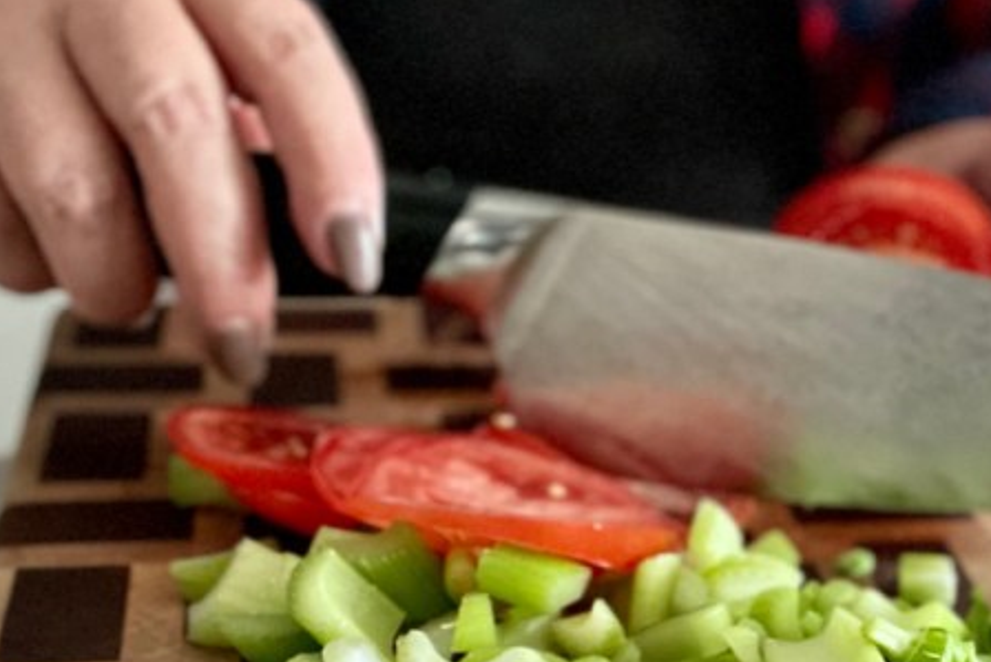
Q1. How much deeper does the spot at (540, 107) sit in the image than the spot at (974, 446)?
A) 7.8 cm B) 24.6 cm C) 11.4 cm D) 16.7 cm
A1. D) 16.7 cm

Q2. Does the camera see the tomato slice @ (487, 492) at a greater distance than the spot at (903, 14)?
A) No B) Yes
A2. A) No

Q3. For this image, determine the depth of the chef knife @ (896, 375).
A) 59.5 cm B) 102.2 cm C) 34.6 cm D) 20.2 cm
A3. A) 59.5 cm

Q4. What's the distance from my viewpoint to the spot at (627, 304)?
A) 27.6 cm B) 18.8 cm C) 40.5 cm D) 59.5 cm
A4. D) 59.5 cm

Q5. what's the real distance the tomato slice @ (487, 492) to the chef knife @ (896, 375)
A) 3.8 cm B) 8.2 cm
A5. B) 8.2 cm

Q6. Using depth, how far is the spot at (903, 14) from the spot at (540, 107)?
A) 15.1 cm B) 9.6 cm C) 6.2 cm D) 3.9 cm
A6. B) 9.6 cm

